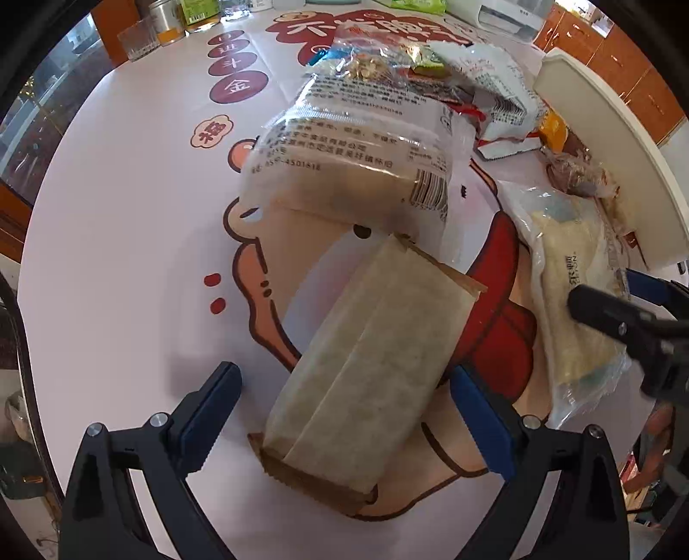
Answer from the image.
Looking through the camera, the point at [219, 122] is about 15.6cm away.
The camera sees the point at [421, 221] at a depth of 11.0cm.
Relative to the camera, the brown pack seen at [366, 366] sits at a depth of 10.7cm.
In this image, the depth of the point at [161, 244] is roughly 12.9cm.
When the point at [395, 179] and the point at [315, 244] are compared by camera distance, the farther is the point at [315, 244].
